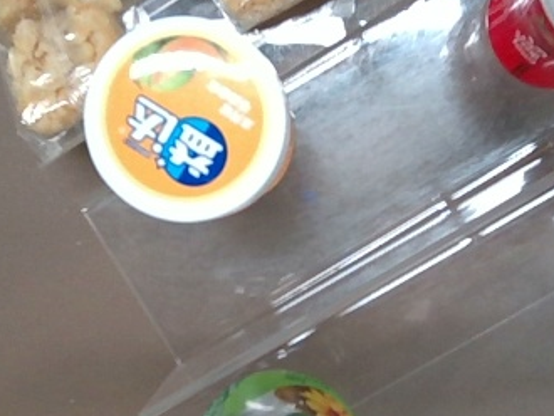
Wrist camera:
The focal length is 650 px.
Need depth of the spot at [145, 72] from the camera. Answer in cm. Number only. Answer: 17.7
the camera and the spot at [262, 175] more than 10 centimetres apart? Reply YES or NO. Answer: YES
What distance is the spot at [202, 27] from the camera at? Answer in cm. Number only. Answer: 17.6
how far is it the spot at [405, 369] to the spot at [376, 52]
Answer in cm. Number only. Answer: 18.9
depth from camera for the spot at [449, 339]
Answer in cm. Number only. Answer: 19.8
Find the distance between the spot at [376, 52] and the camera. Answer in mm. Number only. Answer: 337
